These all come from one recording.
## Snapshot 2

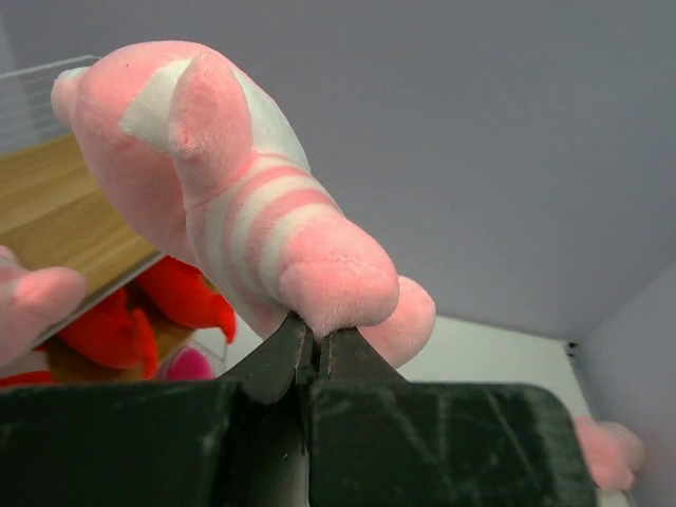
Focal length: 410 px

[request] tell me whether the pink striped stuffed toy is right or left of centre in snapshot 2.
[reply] Left.
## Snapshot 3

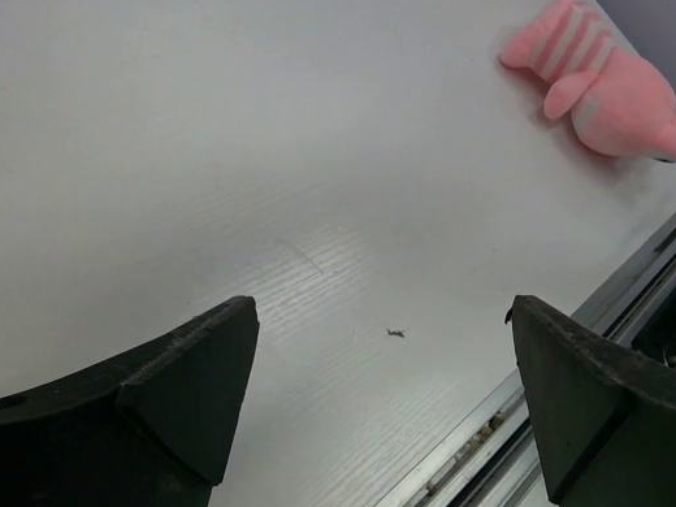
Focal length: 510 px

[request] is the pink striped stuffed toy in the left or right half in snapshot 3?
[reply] Right.
